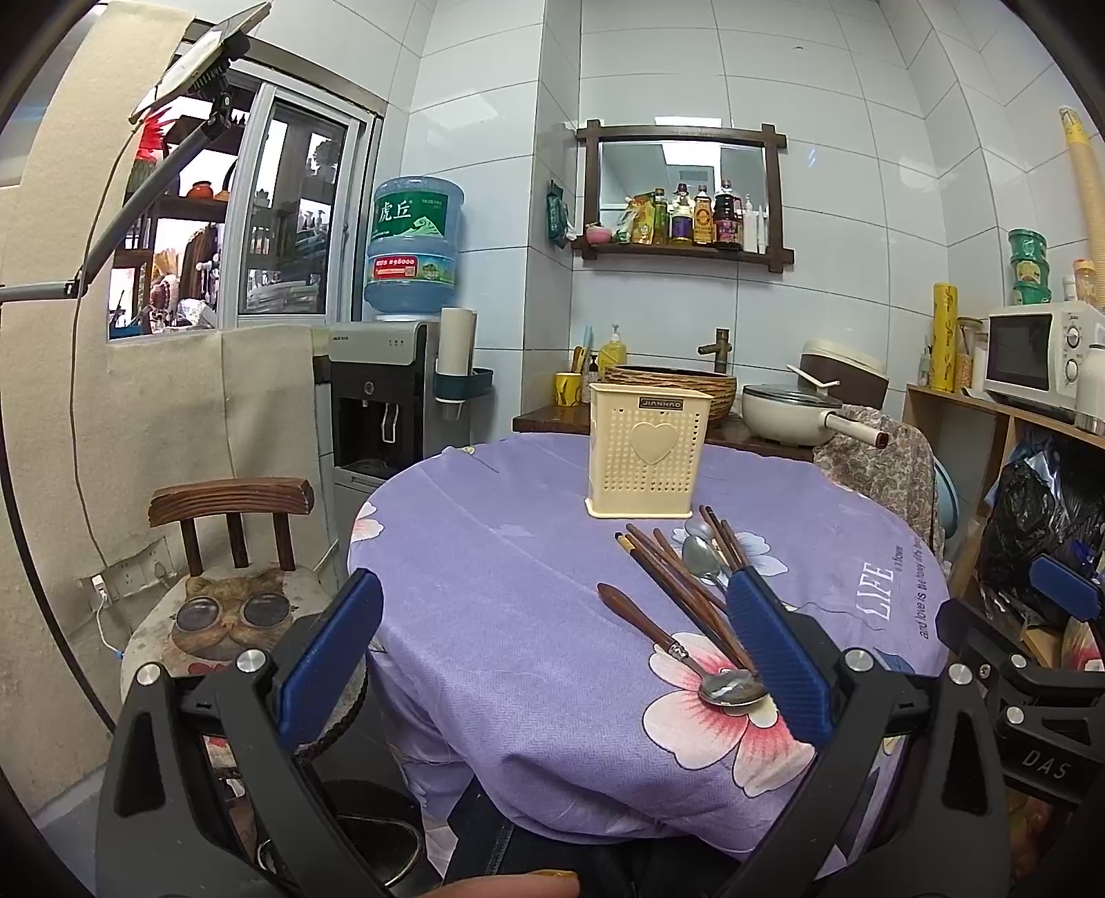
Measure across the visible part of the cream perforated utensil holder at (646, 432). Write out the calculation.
Actual span ≈ 13.7 cm
Edge pixels: (589, 449), (700, 455)
Span in the image = √((700 - 589)² + (455 - 449)²) = 111 px
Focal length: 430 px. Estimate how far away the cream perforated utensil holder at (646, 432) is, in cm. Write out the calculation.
Depth = focal length · actual span / span in the image = 430 · 13.7 / 111 = 53.1 cm
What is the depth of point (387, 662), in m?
0.288
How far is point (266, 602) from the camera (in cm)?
42.1
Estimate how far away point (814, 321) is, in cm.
122.2
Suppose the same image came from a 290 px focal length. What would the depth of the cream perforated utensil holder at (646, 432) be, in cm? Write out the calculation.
Depth = focal length · actual span / span in the image = 290 · 13.7 / 111 = 35.8 cm
